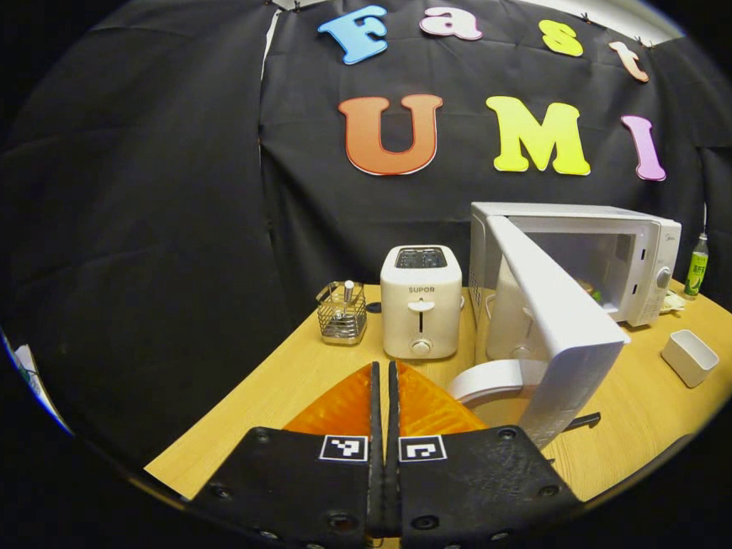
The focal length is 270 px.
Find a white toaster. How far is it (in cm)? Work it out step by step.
Location: (422, 272)
Endpoints: (381, 301), (461, 301)
Size in pixels = 461 - 381 = 80 px
True size ≈ 11.6 cm
Distance = focal length × true size / size in pixels = 270 × 11.6 / 80 = 39.1 cm
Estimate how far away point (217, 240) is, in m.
0.637
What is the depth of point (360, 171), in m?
0.763
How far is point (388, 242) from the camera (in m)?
0.792
